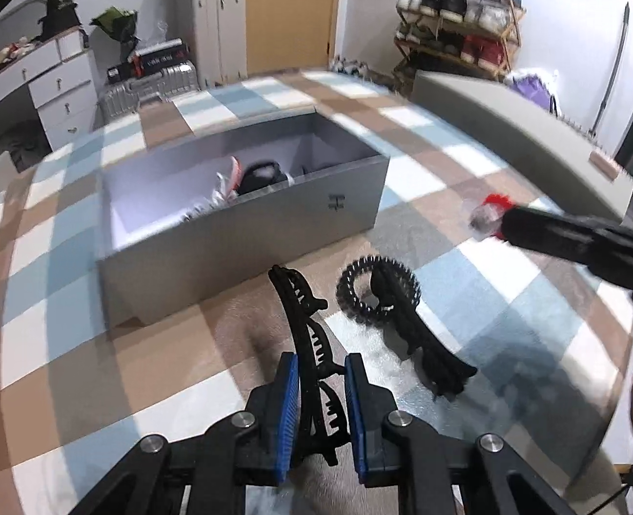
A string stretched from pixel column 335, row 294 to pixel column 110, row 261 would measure 132 millimeters.
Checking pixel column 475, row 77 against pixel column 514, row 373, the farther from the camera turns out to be pixel column 475, row 77.
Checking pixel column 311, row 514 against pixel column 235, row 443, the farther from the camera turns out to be pixel column 311, row 514.
